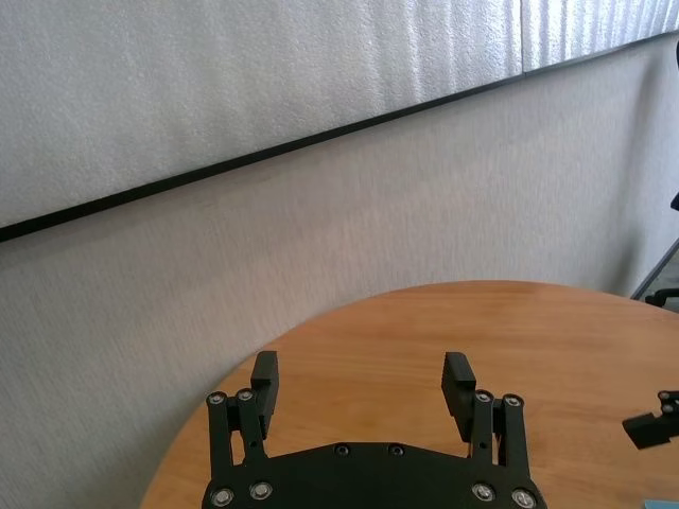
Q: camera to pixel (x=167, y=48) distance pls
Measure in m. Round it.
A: It's about 0.39 m away.
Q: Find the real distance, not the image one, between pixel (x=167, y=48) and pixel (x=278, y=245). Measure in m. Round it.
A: They're about 0.25 m apart.
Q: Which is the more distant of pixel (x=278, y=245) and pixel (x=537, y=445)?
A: Pixel (x=278, y=245) is deeper.
